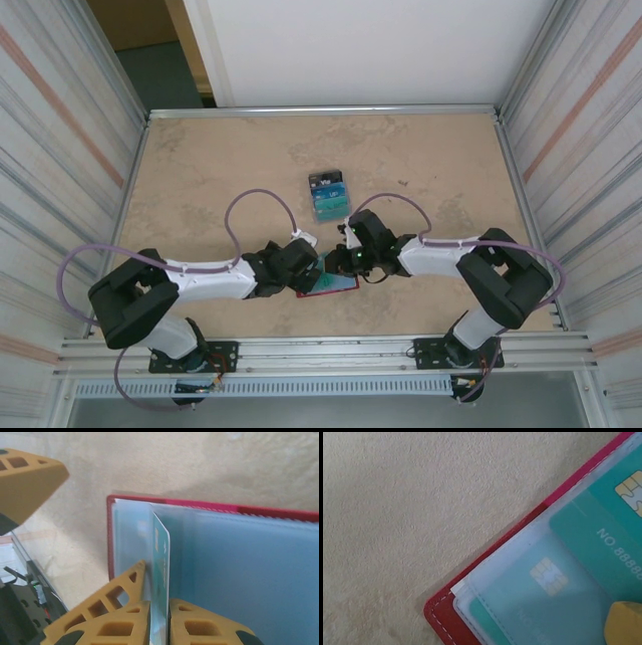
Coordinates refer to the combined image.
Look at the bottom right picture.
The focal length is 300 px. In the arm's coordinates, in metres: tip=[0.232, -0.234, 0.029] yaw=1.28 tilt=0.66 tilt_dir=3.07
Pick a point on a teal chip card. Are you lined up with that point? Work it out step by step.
Teal chip card: pixel (641, 525)
Going straight down, the gripper lands at: (459, 613)
Offset right in the picture ≈ 0.058 m
Offset up in the picture ≈ 0.028 m
Picture right, in the arm's axes = (cos(yaw), sin(yaw)) = (cos(1.28), sin(1.28)) = (0.287, 0.958)
Picture up, in the arm's axes = (-sin(yaw), cos(yaw)) = (-0.958, 0.287)
Move = offset right * picture right + offset up * picture up = 0.058 * (0.287, 0.958) + 0.028 * (-0.958, 0.287) = (-0.010, 0.064) m
Target = tip + move = (0.232, -0.234) + (-0.010, 0.064) = (0.222, -0.170) m
Length of the move = sqrt((-0.010)^2 + 0.064^2) = 0.065 m
Lined up (within 0.02 m)? 0.065 >= 0.02, so no
